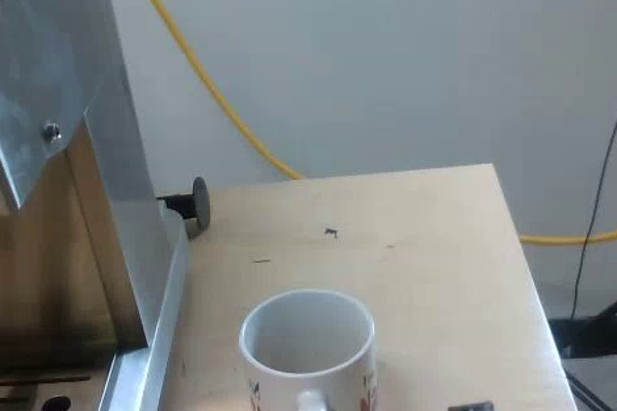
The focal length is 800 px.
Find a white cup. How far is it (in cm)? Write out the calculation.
Location: (307, 343)
Opposite edges: (252, 404), (376, 398)
Span in the image = sqrt((376 - 252)^2 + (404 - 398)^2) = 124 px
Actual span ≈ 7.5 cm
Distance from the camera = focal length * actual span / span in the image = 800 * 7.5 / 124 = 48.4 cm
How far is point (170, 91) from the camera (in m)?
1.263
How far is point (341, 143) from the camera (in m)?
1.275
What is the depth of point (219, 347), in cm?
62.3
